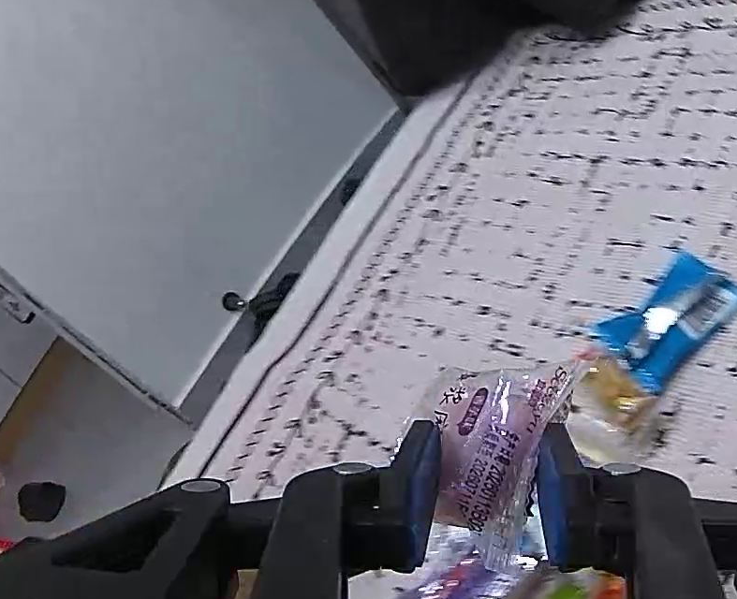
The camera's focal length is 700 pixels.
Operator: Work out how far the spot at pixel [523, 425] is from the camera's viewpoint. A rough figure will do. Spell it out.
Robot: Five inches
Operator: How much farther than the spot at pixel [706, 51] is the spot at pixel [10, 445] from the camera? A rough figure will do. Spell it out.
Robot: Seventy-two inches
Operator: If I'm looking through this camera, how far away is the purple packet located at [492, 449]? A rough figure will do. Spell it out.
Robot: Five inches
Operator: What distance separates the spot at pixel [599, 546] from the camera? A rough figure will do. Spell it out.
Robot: Three inches
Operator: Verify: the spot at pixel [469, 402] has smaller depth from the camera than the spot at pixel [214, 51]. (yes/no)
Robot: Yes
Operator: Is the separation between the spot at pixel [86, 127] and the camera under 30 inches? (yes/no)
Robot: No
